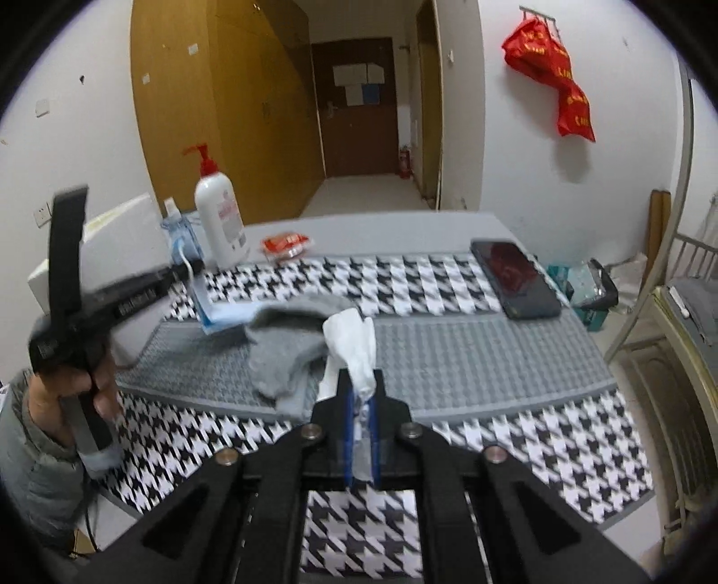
For the log: distance between the dark phone @ (x=514, y=279) and the point at (x=243, y=471), in metres?
0.336 metres
The point at (x=268, y=421) or the white tissue @ (x=352, y=346): which one is farther away from the camera?
The point at (x=268, y=421)
Please tell me the depth of the point at (x=325, y=104) as seen from the camera. Measure in metres.
2.917 metres
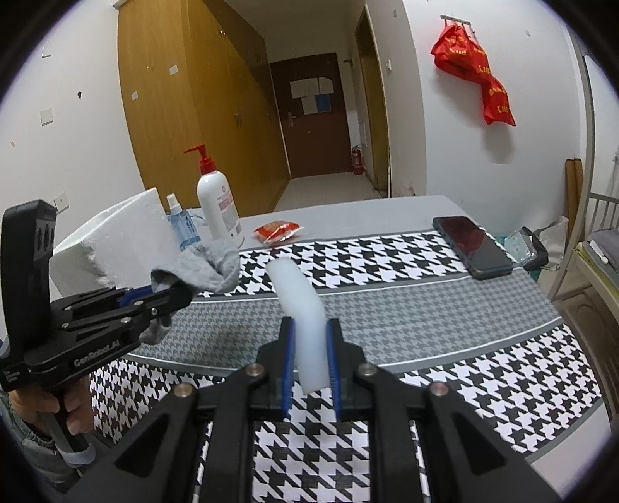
For the log: distance between the houndstooth cloth @ (x=387, y=302) and the curved white foam strip @ (x=302, y=310), in metres?
0.169 metres
The curved white foam strip @ (x=302, y=310) or the small blue spray bottle @ (x=182, y=228): which one is farther away from the camera?
The small blue spray bottle
Please tell me the depth of the houndstooth cloth @ (x=387, y=302) as seen from the camera. Measure in metres.
0.257 metres
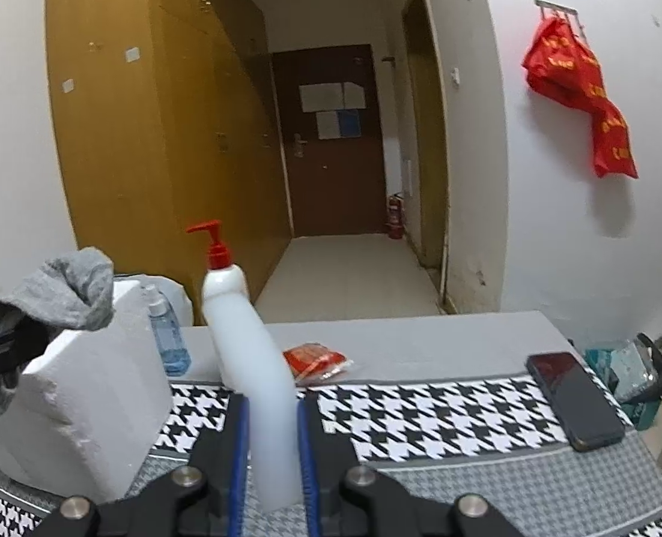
For the log: distance between the black phone @ (x=575, y=407) and the white pump bottle @ (x=266, y=401), in metres?
0.381 metres
The white pump bottle @ (x=266, y=401) or the red packet @ (x=314, y=362): which one is farther away from the camera?
The red packet
Please tell me the depth of the houndstooth tablecloth @ (x=452, y=431) as seen from the camera. Measure in metres.
0.333 metres
